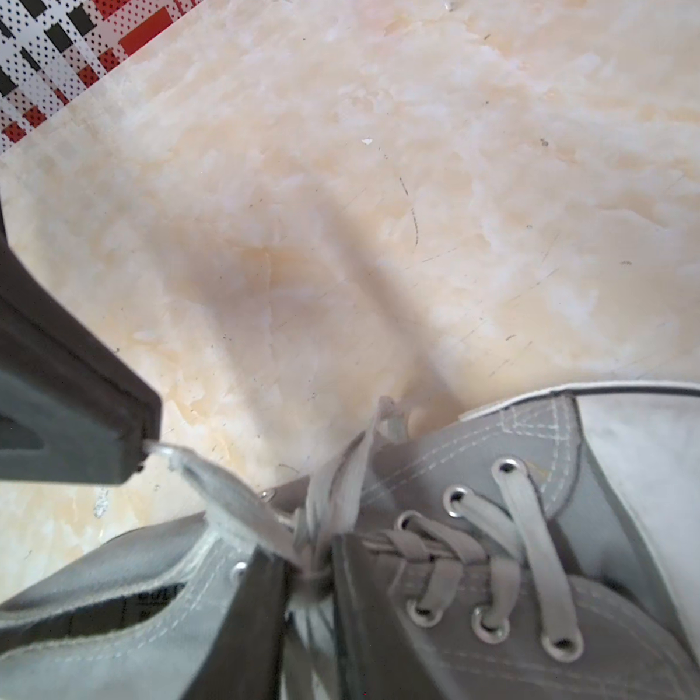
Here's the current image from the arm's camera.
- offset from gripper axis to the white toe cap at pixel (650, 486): 89 millimeters to the right, 12 millimeters up
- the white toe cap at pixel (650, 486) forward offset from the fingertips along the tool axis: 13 millimeters
